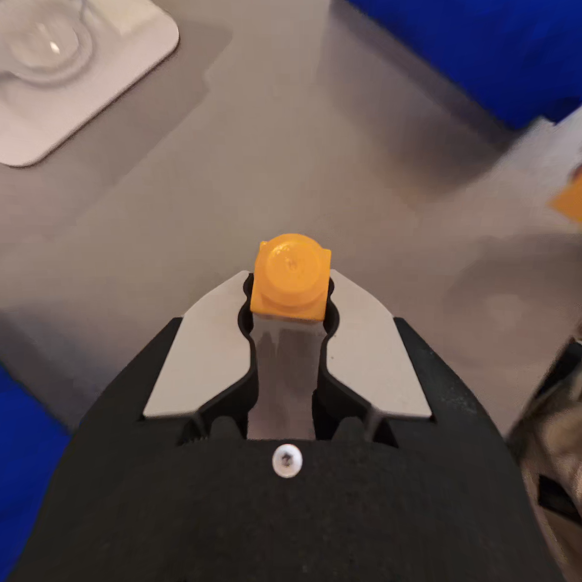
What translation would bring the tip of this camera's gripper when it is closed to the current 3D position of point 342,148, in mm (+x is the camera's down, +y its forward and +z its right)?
(-135, 106, 54)

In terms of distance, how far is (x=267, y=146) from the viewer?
0.247m

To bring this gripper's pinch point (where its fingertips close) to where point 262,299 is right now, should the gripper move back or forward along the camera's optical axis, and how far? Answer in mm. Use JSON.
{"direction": "back", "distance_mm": 47}

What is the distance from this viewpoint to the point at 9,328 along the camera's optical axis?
20.8 cm

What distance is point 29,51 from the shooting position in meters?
0.240

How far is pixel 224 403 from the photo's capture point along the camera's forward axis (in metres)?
0.066

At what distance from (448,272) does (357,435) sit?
22.6 centimetres

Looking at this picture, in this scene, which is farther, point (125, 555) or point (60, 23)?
point (60, 23)

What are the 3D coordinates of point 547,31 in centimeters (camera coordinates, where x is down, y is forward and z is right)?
(-20.2, 19.0, 20.0)

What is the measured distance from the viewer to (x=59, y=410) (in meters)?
0.199

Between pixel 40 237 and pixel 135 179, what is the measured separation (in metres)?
0.099

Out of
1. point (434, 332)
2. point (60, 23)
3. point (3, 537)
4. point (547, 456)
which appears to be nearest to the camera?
point (3, 537)

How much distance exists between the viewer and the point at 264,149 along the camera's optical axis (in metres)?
0.246

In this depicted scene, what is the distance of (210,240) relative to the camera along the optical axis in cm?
22.8

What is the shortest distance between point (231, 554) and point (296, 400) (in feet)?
0.584

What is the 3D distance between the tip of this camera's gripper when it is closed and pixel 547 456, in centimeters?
38.9

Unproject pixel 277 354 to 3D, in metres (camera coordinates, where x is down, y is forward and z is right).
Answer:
(0.056, 0.213, -0.012)

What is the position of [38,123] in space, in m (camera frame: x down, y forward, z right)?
(-0.162, 0.236, -0.244)

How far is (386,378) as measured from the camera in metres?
0.070

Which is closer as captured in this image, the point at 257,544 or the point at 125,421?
the point at 257,544

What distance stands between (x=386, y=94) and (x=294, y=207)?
0.164m

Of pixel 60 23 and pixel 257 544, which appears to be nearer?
pixel 257 544

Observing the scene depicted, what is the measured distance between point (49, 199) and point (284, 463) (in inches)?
12.25

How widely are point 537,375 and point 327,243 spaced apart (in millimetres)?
222

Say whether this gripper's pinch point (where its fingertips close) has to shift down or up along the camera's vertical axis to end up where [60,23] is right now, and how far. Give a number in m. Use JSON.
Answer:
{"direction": "up", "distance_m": 0.261}

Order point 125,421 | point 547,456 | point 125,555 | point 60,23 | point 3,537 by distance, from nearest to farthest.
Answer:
1. point 125,555
2. point 125,421
3. point 3,537
4. point 60,23
5. point 547,456

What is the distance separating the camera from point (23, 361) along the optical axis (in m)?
0.204
